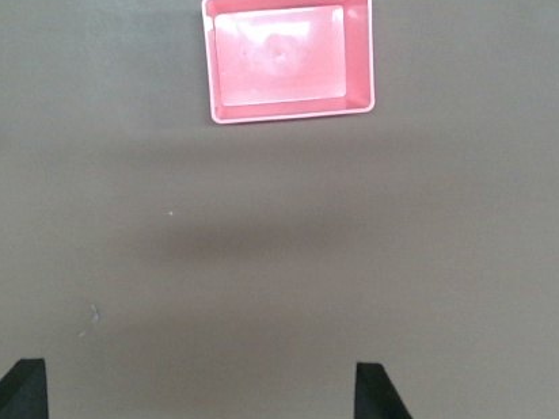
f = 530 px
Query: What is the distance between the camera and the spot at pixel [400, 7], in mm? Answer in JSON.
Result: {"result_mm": 517}
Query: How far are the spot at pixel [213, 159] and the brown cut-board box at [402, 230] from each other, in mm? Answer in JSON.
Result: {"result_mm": null}
